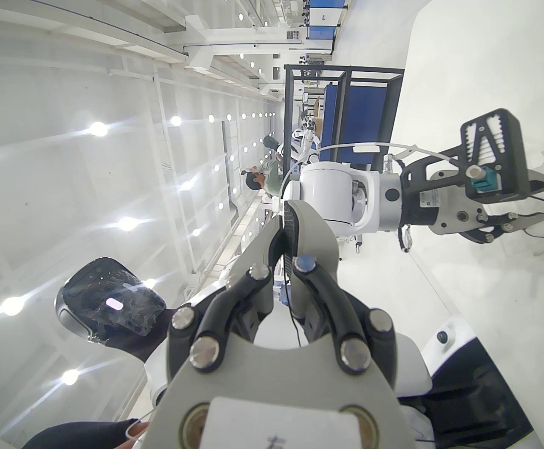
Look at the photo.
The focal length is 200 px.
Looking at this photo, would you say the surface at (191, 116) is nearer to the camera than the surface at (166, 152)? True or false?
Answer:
False.
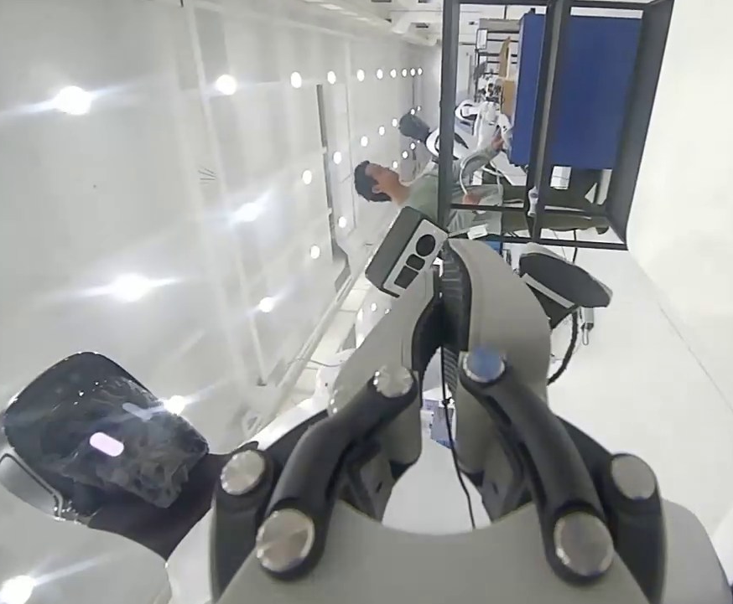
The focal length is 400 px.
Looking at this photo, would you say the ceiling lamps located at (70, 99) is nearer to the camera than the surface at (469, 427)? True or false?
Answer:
False.
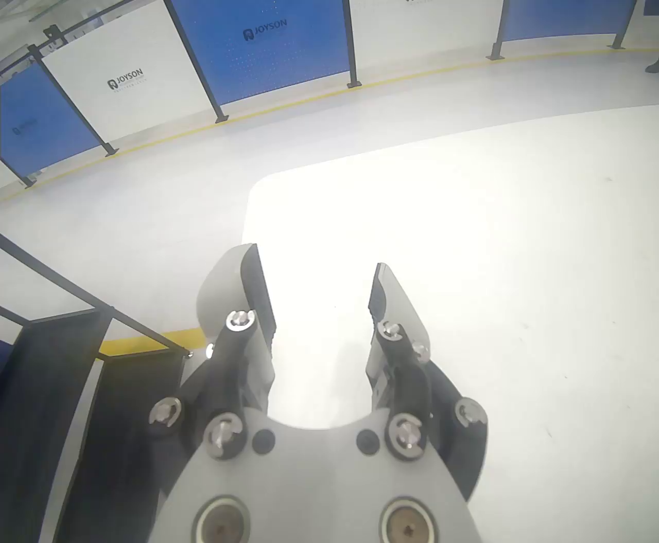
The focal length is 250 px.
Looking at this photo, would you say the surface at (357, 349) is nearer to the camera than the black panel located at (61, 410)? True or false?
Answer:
True.
